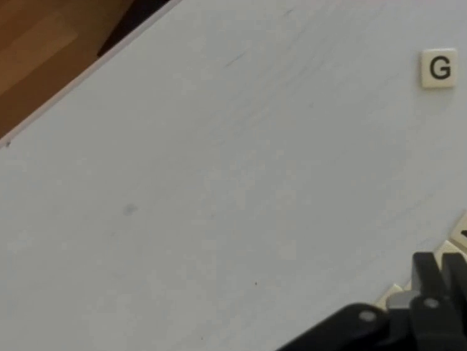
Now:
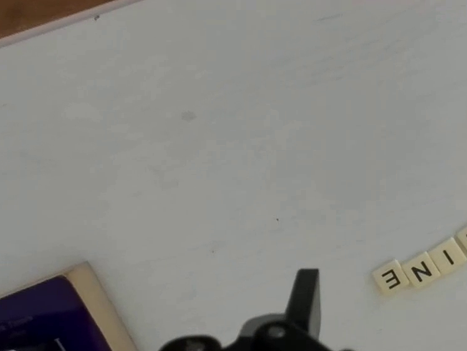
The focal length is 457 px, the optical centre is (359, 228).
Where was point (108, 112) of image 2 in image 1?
[50, 232]
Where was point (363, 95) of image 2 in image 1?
[298, 124]
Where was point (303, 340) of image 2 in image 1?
on the gripper
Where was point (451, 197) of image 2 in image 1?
[429, 197]
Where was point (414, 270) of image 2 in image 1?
hidden
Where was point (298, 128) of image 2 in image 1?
[243, 182]
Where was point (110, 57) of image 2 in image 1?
[33, 177]
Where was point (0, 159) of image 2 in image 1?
out of view
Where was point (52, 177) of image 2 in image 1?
[18, 317]
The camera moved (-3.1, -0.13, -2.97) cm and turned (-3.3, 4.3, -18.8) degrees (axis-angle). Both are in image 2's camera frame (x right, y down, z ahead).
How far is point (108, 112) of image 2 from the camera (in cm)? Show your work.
Same point in image 1: (50, 232)
Lens distortion: small
With the camera's turn undone = (50, 232) rotated by (3.3, -4.3, 18.8) degrees = (16, 94)
Shift in x = 16 − 108 = -92 px
Pixels from centre = 16 − 359 = -343 px
Depth = (focal length × move right − pixels from centre × move ahead) ÷ shift = (457 × (-3.1) − (-343) × (-2.97)) ÷ (-92) = (-1416.7 − 1018.71) ÷ (-92) = -2435.41 ÷ (-92) = 26.5 cm
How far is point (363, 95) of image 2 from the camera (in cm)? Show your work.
Same point in image 1: (298, 124)
Lens distortion: small
With the camera's turn undone = (298, 124) rotated by (3.3, -4.3, 18.8) degrees = (304, 75)
Shift in x = 304 − 363 = -59 px
Pixels from centre = 304 − 359 = -55 px
Depth = (focal length × move right − pixels from centre × move ahead) ÷ shift = (457 × (-3.1) − (-55) × (-2.97)) ÷ (-59) = (-1416.7 − 163.35) ÷ (-59) = -1580.05 ÷ (-59) = 26.8 cm
